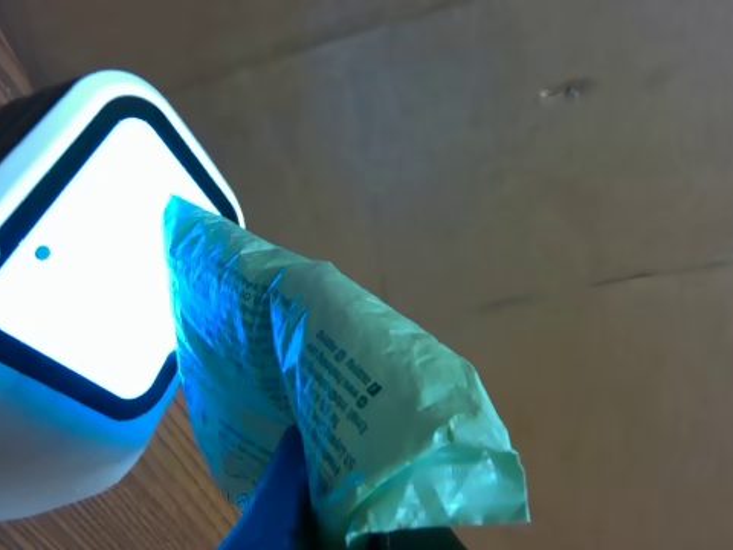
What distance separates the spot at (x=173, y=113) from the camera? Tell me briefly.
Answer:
The distance from the camera to the spot at (x=173, y=113) is 160 mm.
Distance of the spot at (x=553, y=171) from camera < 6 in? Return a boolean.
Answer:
false
